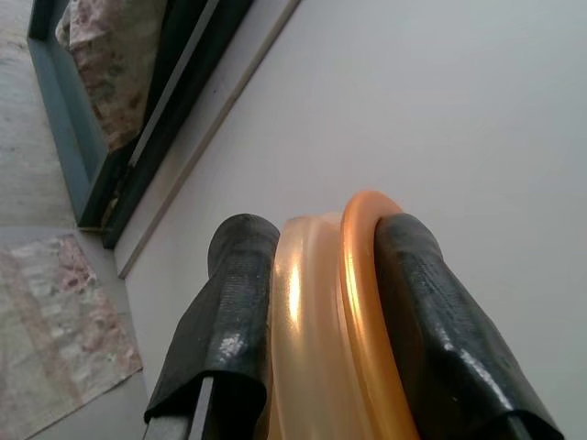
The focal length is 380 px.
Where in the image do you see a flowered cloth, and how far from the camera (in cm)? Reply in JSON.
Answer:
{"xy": [115, 63], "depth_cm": 57.2}

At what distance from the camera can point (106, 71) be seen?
57.2cm

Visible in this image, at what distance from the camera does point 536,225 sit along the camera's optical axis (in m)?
0.315

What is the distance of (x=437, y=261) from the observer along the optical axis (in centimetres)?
7.3

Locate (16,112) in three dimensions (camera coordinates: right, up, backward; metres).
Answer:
(-0.849, 0.327, -1.093)

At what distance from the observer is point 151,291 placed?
82.7 centimetres

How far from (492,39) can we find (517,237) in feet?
0.622

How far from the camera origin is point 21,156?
3.339 ft

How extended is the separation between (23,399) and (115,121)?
1.776 feet

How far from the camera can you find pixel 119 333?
85.3cm

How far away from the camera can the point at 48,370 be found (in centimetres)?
72.6

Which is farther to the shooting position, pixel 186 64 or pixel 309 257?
pixel 186 64

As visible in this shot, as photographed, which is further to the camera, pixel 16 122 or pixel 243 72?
pixel 16 122

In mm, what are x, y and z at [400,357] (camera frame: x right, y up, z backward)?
(18, -25, -66)

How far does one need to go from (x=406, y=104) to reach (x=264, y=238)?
1.222ft

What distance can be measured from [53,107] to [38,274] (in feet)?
1.682

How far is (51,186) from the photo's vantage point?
101.7cm

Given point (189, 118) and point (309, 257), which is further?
point (189, 118)
